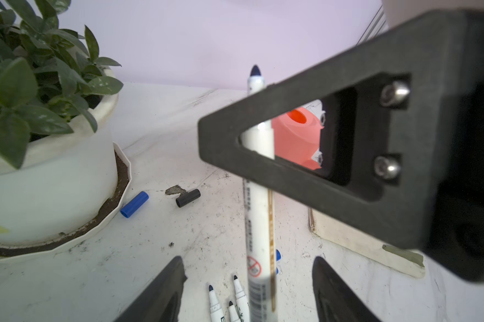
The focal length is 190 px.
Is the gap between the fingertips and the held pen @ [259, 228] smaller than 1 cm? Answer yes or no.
No

